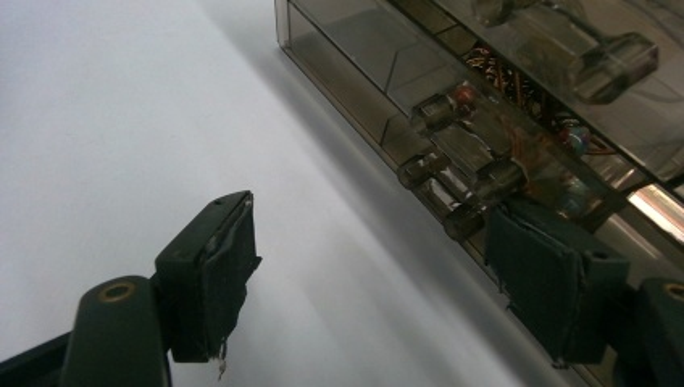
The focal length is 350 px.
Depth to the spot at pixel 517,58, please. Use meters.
Around 0.071 m

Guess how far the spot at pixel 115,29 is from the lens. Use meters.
Around 0.184 m

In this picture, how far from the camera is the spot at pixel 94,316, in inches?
Around 2.3 in

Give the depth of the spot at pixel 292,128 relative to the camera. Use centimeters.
Around 16.1 cm

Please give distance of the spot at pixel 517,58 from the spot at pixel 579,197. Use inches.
Around 1.3 in

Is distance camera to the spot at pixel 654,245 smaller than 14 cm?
Yes

